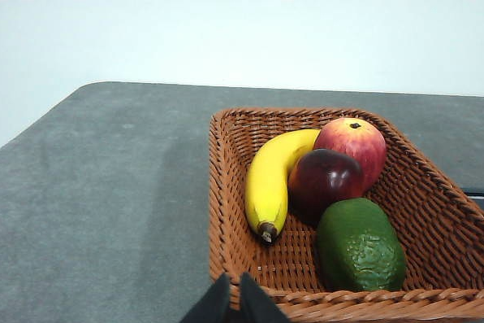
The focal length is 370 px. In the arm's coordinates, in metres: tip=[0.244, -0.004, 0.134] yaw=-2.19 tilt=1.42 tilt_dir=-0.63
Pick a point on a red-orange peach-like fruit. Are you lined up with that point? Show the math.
Red-orange peach-like fruit: pixel (352, 139)
Where the gripper would land if lowered straight down: below the image
Offset right in the image ≈ 0.107 m
Offset up in the image ≈ 0.225 m
Image right, in the arm's axes = (cos(yaw), sin(yaw)) = (cos(-2.19), sin(-2.19)) = (-0.580, -0.814)
Image up, in the arm's axes = (-sin(yaw), cos(yaw)) = (0.814, -0.580)
Move = offset right * image right + offset up * image up = 0.107 * (-0.580, -0.814) + 0.225 * (0.814, -0.580) = (0.121, -0.218) m
Target = tip + move = (0.244, -0.004) + (0.121, -0.218) = (0.365, -0.222) m
Length of the move = sqrt(0.121^2 + (-0.218)^2) = 0.249 m
Lined up (within 0.02 m)? 0.249 >= 0.02, so no
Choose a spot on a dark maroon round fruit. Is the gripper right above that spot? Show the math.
Dark maroon round fruit: pixel (326, 179)
Where the gripper would land if lowered straight down: below the image
Offset right in the image ≈ 0.075 m
Offset up in the image ≈ 0.172 m
Image right, in the arm's axes = (cos(yaw), sin(yaw)) = (cos(-2.19), sin(-2.19)) = (-0.580, -0.814)
Image up, in the arm's axes = (-sin(yaw), cos(yaw)) = (0.814, -0.580)
Move = offset right * image right + offset up * image up = 0.075 * (-0.580, -0.814) + 0.172 * (0.814, -0.580) = (0.097, -0.161) m
Target = tip + move = (0.244, -0.004) + (0.097, -0.161) = (0.341, -0.165) m
Length of the move = sqrt(0.097^2 + (-0.161)^2) = 0.188 m
Lined up (within 0.02 m)? 0.188 >= 0.02, so no
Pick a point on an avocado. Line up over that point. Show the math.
Avocado: pixel (361, 245)
Where the gripper would land if lowered straight down: below the image
Offset right in the image ≈ 0.081 m
Offset up in the image ≈ 0.096 m
Image right, in the arm's axes = (cos(yaw), sin(yaw)) = (cos(-2.19), sin(-2.19)) = (-0.580, -0.814)
Image up, in the arm's axes = (-sin(yaw), cos(yaw)) = (0.814, -0.580)
Move = offset right * image right + offset up * image up = 0.081 * (-0.580, -0.814) + 0.096 * (0.814, -0.580) = (0.031, -0.122) m
Target = tip + move = (0.244, -0.004) + (0.031, -0.122) = (0.275, -0.126) m
Length of the move = sqrt(0.031^2 + (-0.122)^2) = 0.126 m
Already lined up (within 0.02 m)? 0.126 >= 0.02, so no
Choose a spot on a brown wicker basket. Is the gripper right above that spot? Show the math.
Brown wicker basket: pixel (236, 243)
Where the gripper would land if lowered straight down: below the image
Offset right in the image ≈ 0.002 m
Offset up in the image ≈ 0.106 m
Image right, in the arm's axes = (cos(yaw), sin(yaw)) = (cos(-2.19), sin(-2.19)) = (-0.580, -0.814)
Image up, in the arm's axes = (-sin(yaw), cos(yaw)) = (0.814, -0.580)
Move = offset right * image right + offset up * image up = 0.002 * (-0.580, -0.814) + 0.106 * (0.814, -0.580) = (0.085, -0.063) m
Target = tip + move = (0.244, -0.004) + (0.085, -0.063) = (0.329, -0.067) m
Length of the move = sqrt(0.085^2 + (-0.063)^2) = 0.106 m
Lined up (within 0.02 m)? 0.106 >= 0.02, so no
